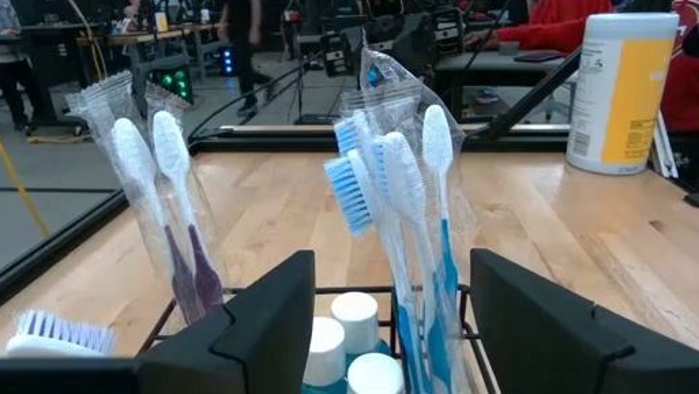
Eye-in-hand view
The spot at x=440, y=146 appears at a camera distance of 14.0 cm.
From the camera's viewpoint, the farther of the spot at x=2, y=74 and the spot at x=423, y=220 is the spot at x=2, y=74.
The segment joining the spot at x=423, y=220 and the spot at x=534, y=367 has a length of 8.0 cm.
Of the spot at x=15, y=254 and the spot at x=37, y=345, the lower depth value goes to the spot at x=37, y=345.
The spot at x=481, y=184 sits 60.7 cm from the camera.
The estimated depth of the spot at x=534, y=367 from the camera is 7.7 cm.
